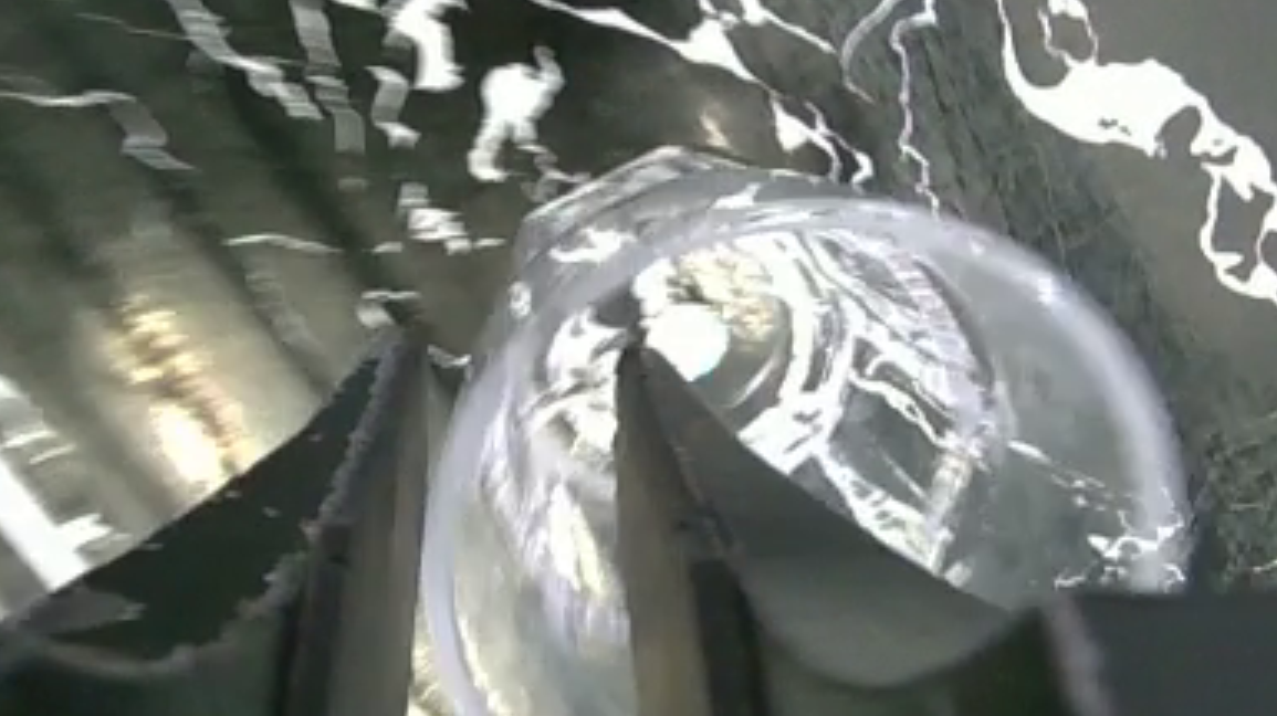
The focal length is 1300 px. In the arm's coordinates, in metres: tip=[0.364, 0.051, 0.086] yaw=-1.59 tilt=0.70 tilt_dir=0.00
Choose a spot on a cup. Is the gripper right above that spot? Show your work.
Cup: at (893, 353)
Going straight down, the gripper lands at: (533, 244)
Offset right in the picture: about 0.064 m
Offset up in the picture: about -0.021 m
Picture right, in the arm's axes = (cos(yaw), sin(yaw)) = (cos(-1.59), sin(-1.59)) = (-0.019, -1.000)
Picture up, in the arm's axes = (-sin(yaw), cos(yaw)) = (1.000, -0.019)
Move = offset right * picture right + offset up * picture up = 0.064 * (-0.019, -1.000) + (-0.021) * (1.000, -0.019) = (-0.022, -0.064) m
Target = tip + move = (0.364, 0.051) + (-0.022, -0.064) = (0.342, -0.013) m
Length of the move = sqrt((-0.022)^2 + (-0.064)^2) = 0.068 m
Lined up (within 0.02 m)? 0.068 >= 0.02, so no
